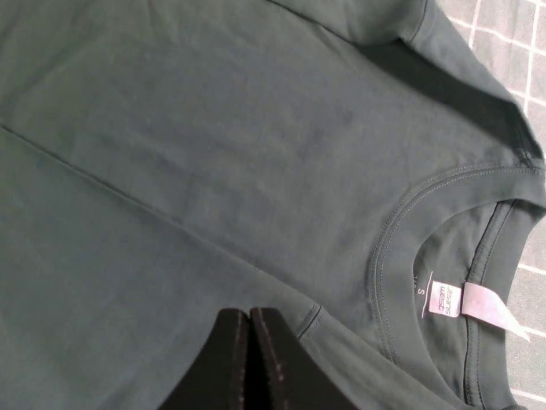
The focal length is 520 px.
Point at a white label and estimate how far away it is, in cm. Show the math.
Pixel: (452, 300)
Edges: (429, 296), (460, 302)
Span in the image = sqrt((460 - 429)^2 + (302 - 296)^2) = 32 px
Real span ≈ 2.1 cm
Distance = focal length * real span / span in the image = 520 * 2.1 / 32 = 34.1 cm
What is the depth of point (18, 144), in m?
0.308
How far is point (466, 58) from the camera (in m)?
0.380
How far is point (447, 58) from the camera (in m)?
0.376
